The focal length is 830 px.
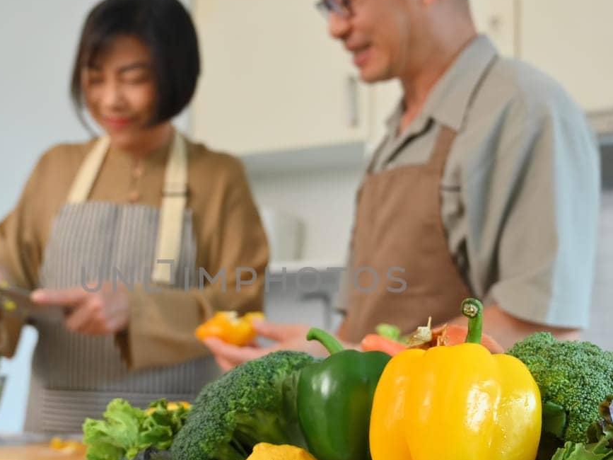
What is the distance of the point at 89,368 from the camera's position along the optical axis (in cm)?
156

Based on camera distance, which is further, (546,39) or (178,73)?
(546,39)

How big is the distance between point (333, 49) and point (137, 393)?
170 cm

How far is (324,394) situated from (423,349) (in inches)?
2.7

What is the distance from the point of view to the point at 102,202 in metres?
1.62

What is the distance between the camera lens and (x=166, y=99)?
5.16 ft

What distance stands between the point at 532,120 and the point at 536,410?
0.72 m

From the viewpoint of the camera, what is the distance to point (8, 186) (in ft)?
7.93

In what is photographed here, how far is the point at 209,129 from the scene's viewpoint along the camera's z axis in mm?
3085

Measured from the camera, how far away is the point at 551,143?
1085mm

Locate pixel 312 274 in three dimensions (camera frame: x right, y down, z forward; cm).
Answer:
(2, 16, 292)

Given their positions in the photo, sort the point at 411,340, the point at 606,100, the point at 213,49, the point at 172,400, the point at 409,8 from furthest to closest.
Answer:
the point at 213,49
the point at 606,100
the point at 172,400
the point at 409,8
the point at 411,340

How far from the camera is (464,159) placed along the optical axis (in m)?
1.15

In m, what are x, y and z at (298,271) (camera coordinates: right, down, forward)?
(-0.03, 0.14, 2.88)

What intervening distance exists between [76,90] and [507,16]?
4.91 feet

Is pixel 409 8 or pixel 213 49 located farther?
pixel 213 49

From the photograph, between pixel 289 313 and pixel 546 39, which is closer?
pixel 546 39

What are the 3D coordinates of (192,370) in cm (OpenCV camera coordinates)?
(-22, 27, 159)

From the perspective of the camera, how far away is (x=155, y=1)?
1.57 meters

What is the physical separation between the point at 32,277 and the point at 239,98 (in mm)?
1471

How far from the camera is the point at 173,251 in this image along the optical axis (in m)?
1.59

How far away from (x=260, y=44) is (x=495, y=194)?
2.05m

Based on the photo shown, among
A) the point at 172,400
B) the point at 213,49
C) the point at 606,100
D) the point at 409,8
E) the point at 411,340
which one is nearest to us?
the point at 411,340
